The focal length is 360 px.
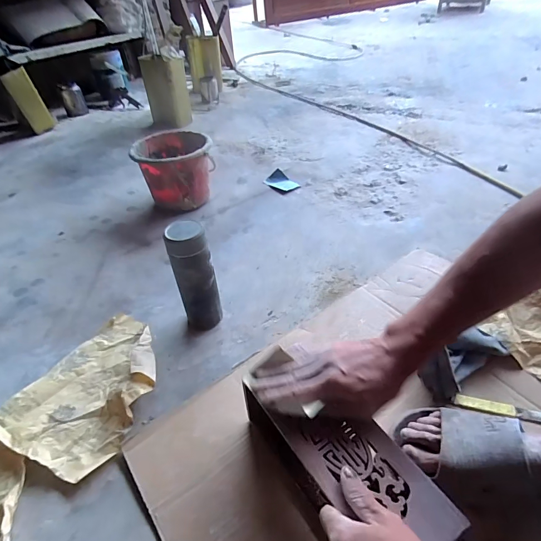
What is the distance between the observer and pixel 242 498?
0.464 meters

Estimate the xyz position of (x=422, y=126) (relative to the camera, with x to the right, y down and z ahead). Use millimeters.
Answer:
(593, -562, 1403)

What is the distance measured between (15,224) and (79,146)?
0.529 metres

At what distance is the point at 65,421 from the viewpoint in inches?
21.76

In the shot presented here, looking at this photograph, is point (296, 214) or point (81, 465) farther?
point (296, 214)

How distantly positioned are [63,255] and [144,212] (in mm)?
250

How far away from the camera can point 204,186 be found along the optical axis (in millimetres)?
1009

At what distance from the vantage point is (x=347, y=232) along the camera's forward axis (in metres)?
0.906

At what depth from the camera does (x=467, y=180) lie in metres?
1.050

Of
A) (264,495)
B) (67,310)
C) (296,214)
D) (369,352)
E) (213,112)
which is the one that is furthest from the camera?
(213,112)

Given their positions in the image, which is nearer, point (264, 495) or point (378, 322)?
point (264, 495)

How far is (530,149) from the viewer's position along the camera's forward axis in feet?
3.911

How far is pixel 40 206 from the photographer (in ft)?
3.521

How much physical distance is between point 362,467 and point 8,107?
1.729 m

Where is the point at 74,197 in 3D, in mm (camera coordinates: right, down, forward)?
(-607, -227, 1118)

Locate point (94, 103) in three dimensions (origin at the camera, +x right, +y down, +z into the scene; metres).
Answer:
(-0.895, -0.852, 1.836)

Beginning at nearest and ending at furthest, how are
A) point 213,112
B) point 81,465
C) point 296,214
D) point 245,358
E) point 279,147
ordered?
point 81,465 → point 245,358 → point 296,214 → point 279,147 → point 213,112

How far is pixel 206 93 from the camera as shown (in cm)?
172.9

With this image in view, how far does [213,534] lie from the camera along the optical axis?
440 millimetres

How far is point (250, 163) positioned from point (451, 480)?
1058 millimetres

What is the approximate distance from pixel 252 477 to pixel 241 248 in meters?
0.512

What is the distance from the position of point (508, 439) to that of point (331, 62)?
93.99 inches

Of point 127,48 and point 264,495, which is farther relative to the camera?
point 127,48
